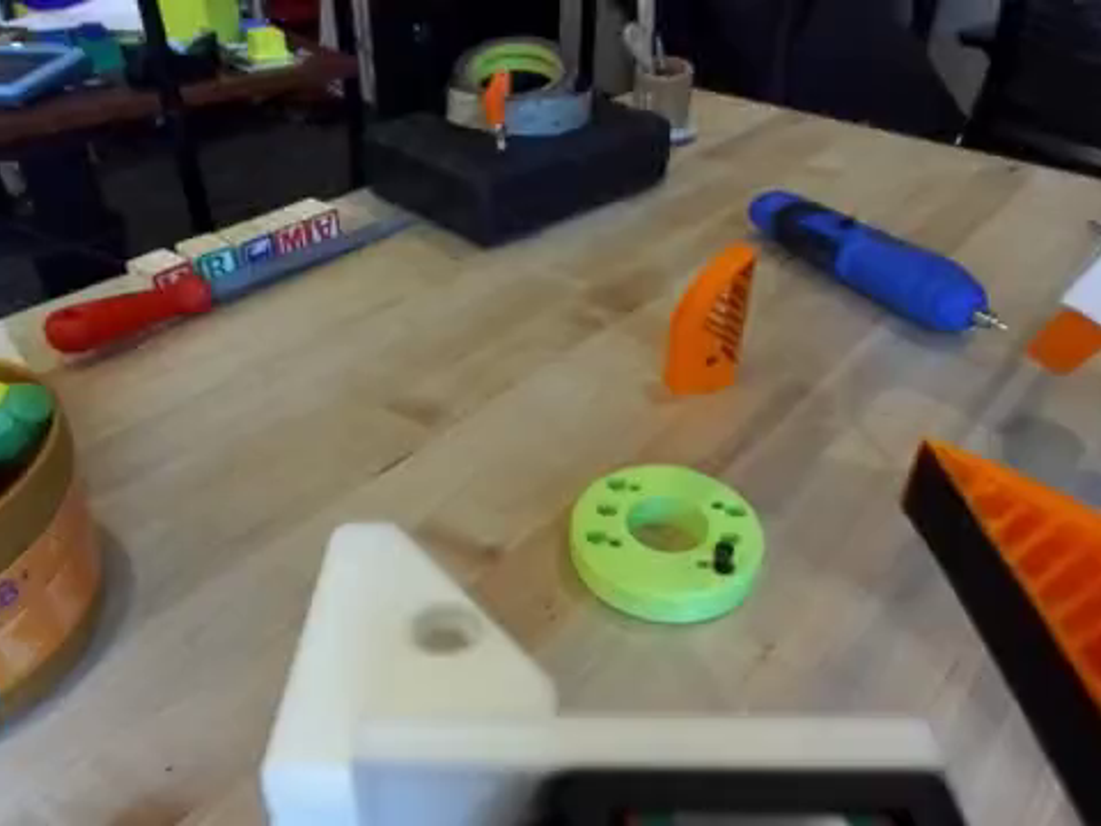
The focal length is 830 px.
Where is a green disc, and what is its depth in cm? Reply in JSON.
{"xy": [666, 528], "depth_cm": 40.7}
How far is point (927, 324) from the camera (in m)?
0.556
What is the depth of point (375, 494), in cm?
42.9
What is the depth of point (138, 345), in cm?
54.1
